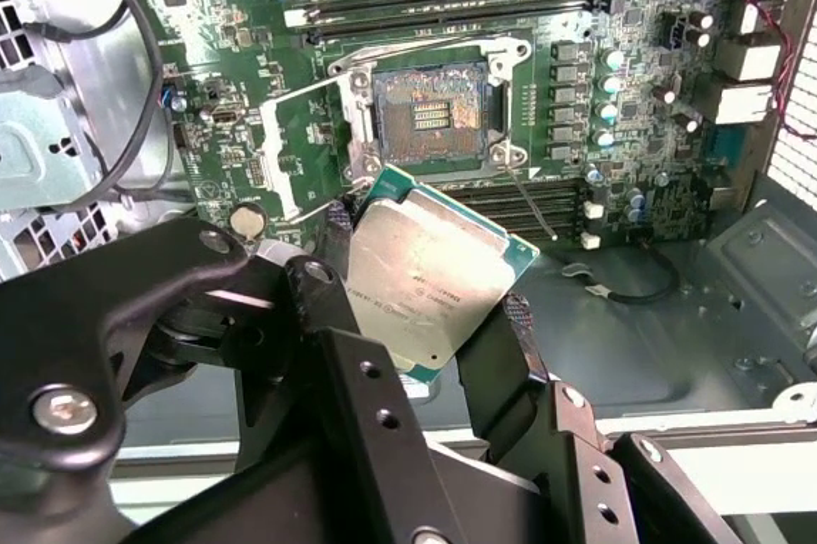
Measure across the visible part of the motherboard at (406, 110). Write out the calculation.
Physical size ~ 30.1 cm
Edge pixels: (171, 110), (766, 110)
Size in the image = 766 - 171 = 595 px
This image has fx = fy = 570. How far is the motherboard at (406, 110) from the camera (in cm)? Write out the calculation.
Depth = focal length * physical size / size in the image = 570 * 30.1 / 595 = 28.8 cm
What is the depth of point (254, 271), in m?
0.11
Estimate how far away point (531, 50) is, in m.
0.28
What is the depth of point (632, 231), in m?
0.34
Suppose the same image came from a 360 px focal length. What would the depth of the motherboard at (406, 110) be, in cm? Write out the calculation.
Depth = focal length * physical size / size in the image = 360 * 30.1 / 595 = 18.2 cm
